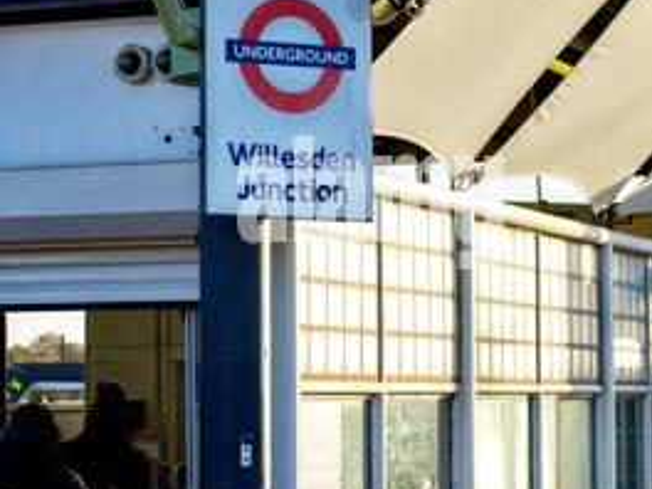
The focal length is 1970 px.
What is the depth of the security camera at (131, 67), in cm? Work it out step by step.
Opposite edges: (134, 44), (134, 85)
Actual size ~ 17.0 cm
Size in the image = 85 - 44 = 41 px
Distance = focal length * actual size / size in the image = 1970 * 17.0 / 41 = 816.8 cm
